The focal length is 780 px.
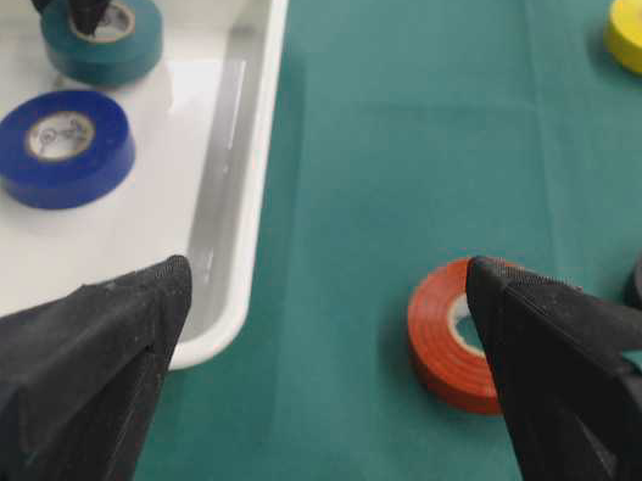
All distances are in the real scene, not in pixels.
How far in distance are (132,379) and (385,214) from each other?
0.957 feet

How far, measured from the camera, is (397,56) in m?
0.498

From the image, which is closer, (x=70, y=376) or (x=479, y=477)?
(x=70, y=376)

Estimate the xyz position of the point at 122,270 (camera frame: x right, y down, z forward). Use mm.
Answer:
(-102, 16, 397)

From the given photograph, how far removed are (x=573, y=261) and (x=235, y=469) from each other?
200mm

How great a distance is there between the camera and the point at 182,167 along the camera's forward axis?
1.444ft

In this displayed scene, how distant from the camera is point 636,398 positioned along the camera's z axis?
93mm

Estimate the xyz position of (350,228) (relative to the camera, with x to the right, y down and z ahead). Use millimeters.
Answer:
(16, -6, 413)

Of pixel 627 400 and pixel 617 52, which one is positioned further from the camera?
pixel 617 52

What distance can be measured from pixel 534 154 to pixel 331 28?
0.535 ft

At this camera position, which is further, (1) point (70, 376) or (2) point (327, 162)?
(2) point (327, 162)

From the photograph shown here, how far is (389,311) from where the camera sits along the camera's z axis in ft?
1.253

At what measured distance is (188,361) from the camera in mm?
321

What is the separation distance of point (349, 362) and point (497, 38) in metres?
0.260

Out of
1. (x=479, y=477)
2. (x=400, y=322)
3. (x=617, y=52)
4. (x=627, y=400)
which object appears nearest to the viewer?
(x=627, y=400)

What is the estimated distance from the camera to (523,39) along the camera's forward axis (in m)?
0.508

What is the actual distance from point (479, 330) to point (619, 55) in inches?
15.39

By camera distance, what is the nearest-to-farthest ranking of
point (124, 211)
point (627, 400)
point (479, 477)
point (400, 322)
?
point (627, 400) < point (479, 477) < point (400, 322) < point (124, 211)

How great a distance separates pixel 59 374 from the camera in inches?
3.92

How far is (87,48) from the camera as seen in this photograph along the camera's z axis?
1.469 ft

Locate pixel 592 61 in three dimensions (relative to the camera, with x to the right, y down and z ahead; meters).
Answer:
(0.174, -0.114, 0.495)

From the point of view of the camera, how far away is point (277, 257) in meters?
0.402
